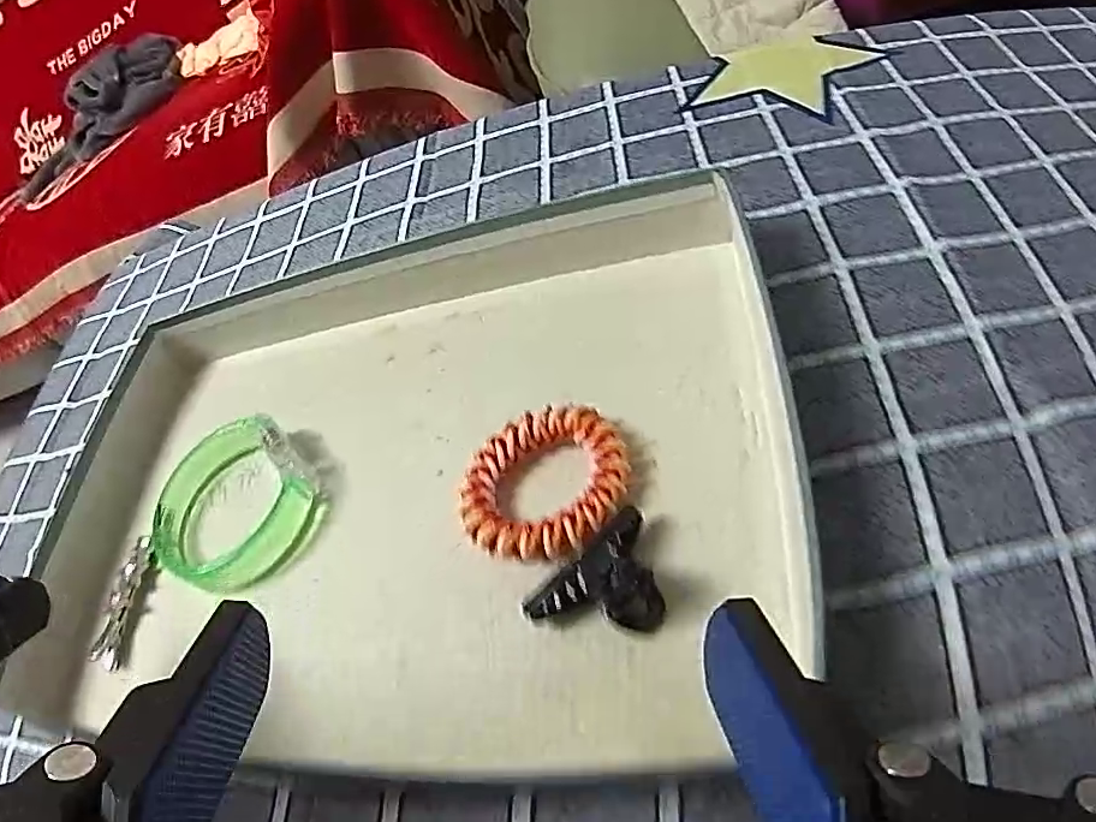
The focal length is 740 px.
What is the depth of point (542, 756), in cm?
18.4
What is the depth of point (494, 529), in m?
0.223
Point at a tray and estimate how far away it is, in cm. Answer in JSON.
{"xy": [626, 304], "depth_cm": 28.0}
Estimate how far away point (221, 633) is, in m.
0.103
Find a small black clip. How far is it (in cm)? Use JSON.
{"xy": [607, 576], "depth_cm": 19.5}
